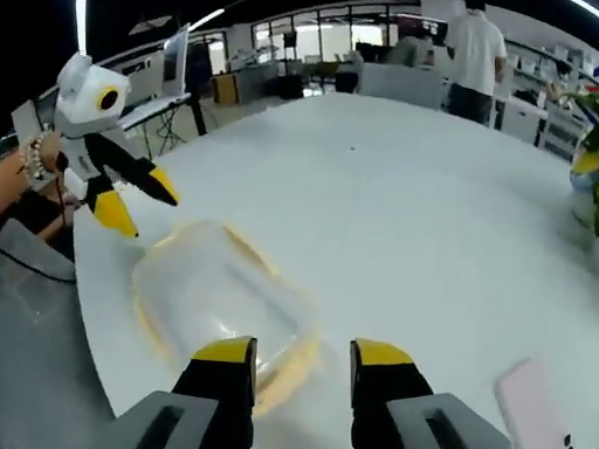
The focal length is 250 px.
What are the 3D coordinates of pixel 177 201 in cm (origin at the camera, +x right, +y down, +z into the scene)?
(-13.1, -2.5, 24.4)

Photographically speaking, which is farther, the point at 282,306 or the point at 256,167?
the point at 256,167

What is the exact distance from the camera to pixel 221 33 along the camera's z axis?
4.272 m

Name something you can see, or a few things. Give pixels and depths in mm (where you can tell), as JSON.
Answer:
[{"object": "container", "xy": [220, 294], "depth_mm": 259}, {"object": "table", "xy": [405, 205], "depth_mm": 350}, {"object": "grey chair", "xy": [9, 344]}, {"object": "pink phone", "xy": [532, 408]}]

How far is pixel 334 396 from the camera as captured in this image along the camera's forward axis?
166 mm

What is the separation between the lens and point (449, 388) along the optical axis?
150 mm

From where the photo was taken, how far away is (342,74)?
366.5 centimetres

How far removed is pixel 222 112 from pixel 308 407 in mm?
4723

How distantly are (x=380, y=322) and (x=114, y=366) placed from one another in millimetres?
295

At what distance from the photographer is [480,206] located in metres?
0.334

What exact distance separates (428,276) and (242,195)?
308mm

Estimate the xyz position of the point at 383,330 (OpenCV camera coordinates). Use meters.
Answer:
(0.079, 0.099, 0.209)

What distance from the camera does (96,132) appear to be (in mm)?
189

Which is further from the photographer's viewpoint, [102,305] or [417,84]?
[417,84]

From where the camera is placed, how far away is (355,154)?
19.53 inches

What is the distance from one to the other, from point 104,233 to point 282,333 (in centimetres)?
41.1

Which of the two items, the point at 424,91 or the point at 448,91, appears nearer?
the point at 424,91

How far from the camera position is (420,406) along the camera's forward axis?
52 mm
